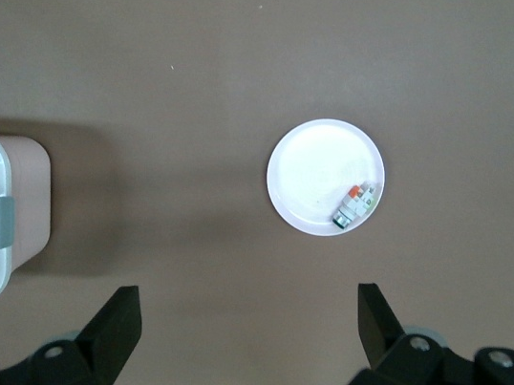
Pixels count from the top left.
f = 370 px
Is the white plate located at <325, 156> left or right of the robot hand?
Right.
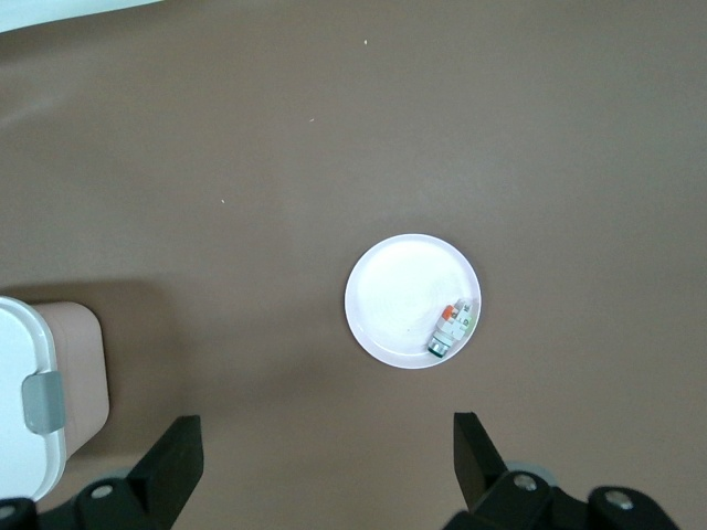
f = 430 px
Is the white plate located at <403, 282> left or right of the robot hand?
Right.
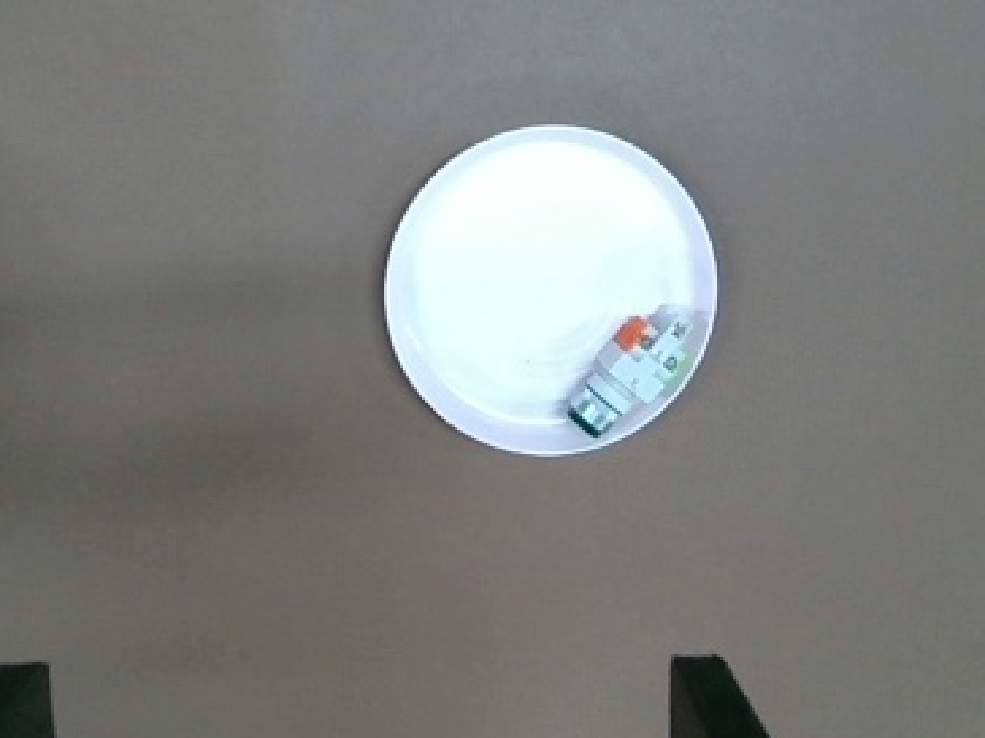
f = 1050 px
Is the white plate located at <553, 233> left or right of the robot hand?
Right.
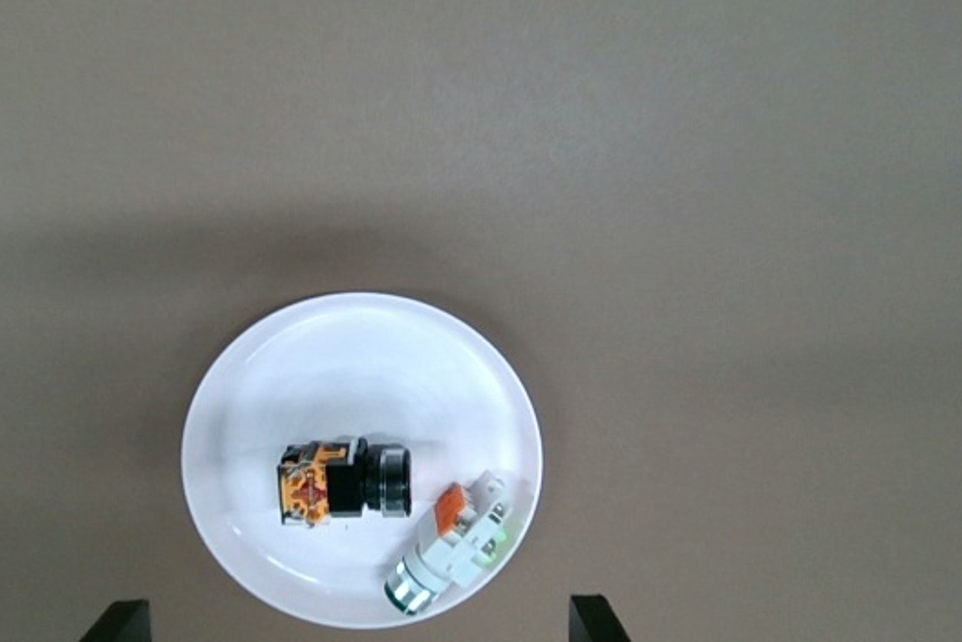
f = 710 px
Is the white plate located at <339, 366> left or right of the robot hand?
Left.
